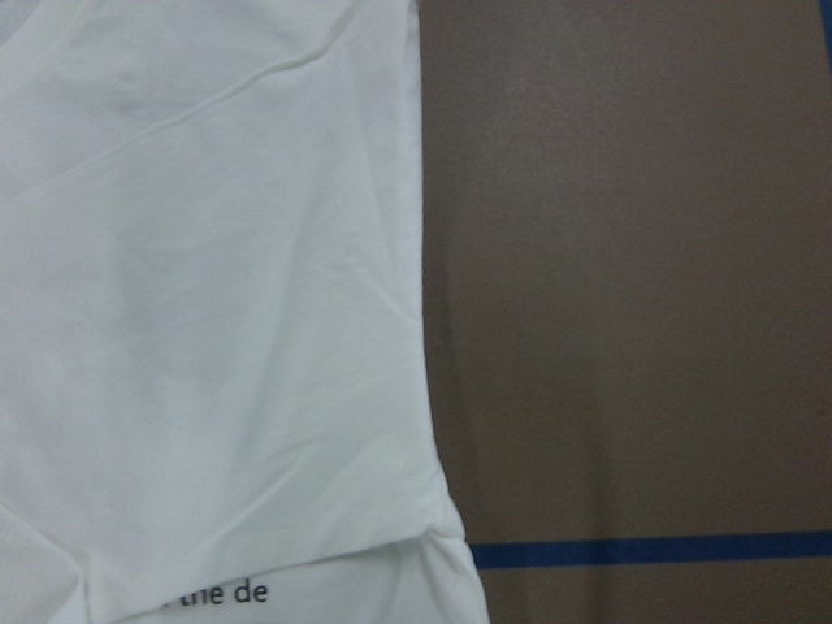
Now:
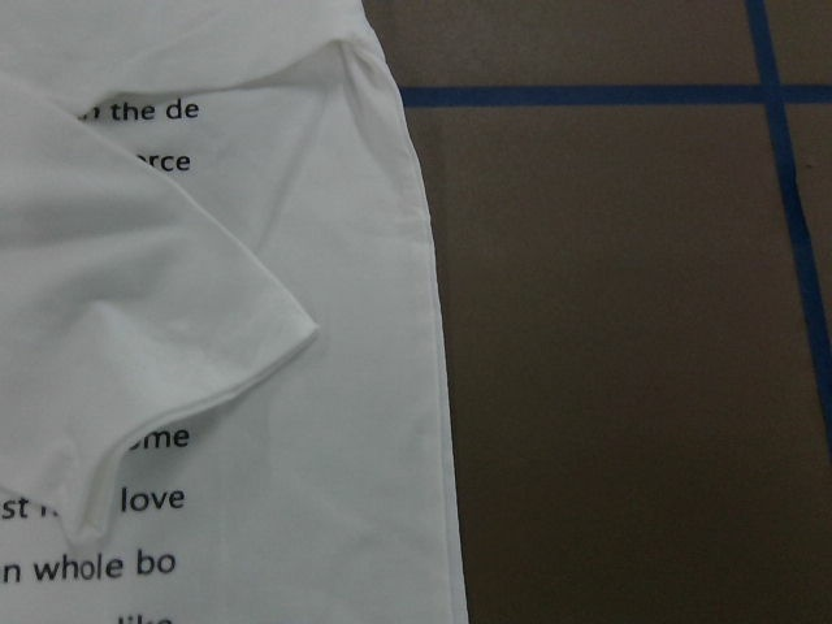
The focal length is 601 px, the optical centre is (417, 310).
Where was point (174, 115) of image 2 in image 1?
[243, 598]
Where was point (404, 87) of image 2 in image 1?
[486, 550]
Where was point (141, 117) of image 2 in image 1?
[209, 601]
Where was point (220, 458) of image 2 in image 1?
out of view
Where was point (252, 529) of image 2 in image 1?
out of view
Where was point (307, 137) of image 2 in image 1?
[381, 620]
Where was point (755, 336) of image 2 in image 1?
out of view
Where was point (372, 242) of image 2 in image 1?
out of view
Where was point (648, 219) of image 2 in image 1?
out of view
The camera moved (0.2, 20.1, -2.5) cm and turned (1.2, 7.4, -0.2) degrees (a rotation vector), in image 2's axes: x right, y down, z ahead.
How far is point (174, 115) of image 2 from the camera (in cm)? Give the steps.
In image 1: (243, 598)
Lens distortion: small
Corrected for the turn = (243, 598) rotated by (-1.2, -7.4, 0.2) degrees = (152, 627)
Parallax in y = 627 − 115 = 512 px
Pixels from centre = 627 − 310 = 317 px
Depth = (focal length × move down − pixels from centre × move ahead) ÷ parallax = (601 × 20.1 − 317 × (-2.5)) ÷ 512 = (12080.1 − (-792.5)) ÷ 512 = 12872.6 ÷ 512 = 25.1 cm
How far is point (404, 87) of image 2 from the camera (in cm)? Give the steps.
In image 1: (486, 550)
Lens distortion: small
Corrected for the turn = (486, 550) rotated by (-1.2, -7.4, 0.2) degrees = (407, 563)
Parallax in y = 563 − 87 = 476 px
Pixels from centre = 563 − 310 = 253 px
Depth = (focal length × move down − pixels from centre × move ahead) ÷ parallax = (601 × 20.1 − 253 × (-2.5)) ÷ 476 = (12080.1 − (-632.5)) ÷ 476 = 12712.6 ÷ 476 = 26.7 cm
